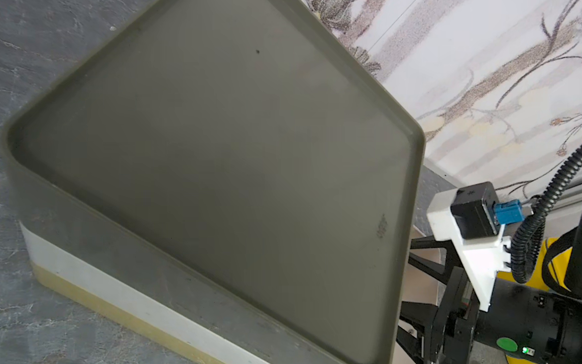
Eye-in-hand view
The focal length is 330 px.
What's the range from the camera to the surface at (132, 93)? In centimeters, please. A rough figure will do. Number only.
16
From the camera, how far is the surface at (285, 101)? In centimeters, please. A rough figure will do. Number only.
21
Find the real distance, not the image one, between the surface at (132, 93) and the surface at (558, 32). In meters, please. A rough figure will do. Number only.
0.61
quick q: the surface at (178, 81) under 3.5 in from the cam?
No.
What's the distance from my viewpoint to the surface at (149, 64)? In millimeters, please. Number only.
168
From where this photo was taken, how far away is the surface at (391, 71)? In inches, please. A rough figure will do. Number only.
23
